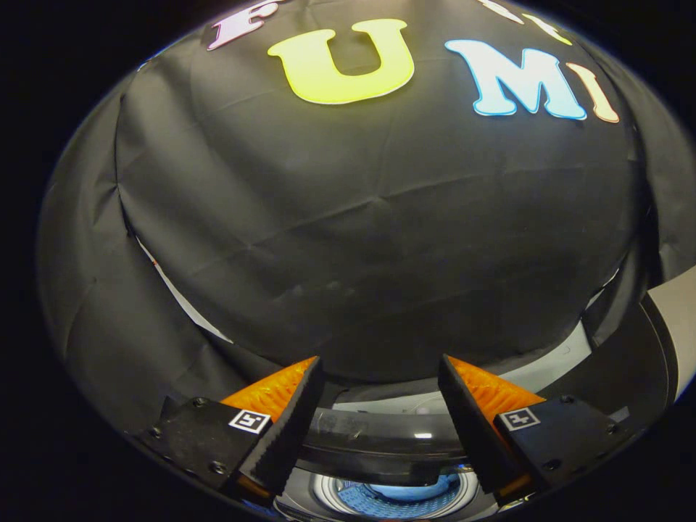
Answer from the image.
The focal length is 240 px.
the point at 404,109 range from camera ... 410 millimeters
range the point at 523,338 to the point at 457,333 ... 366 millimeters
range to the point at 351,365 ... 815 millimeters
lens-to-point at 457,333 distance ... 750 millimeters
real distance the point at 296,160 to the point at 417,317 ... 614 millimeters
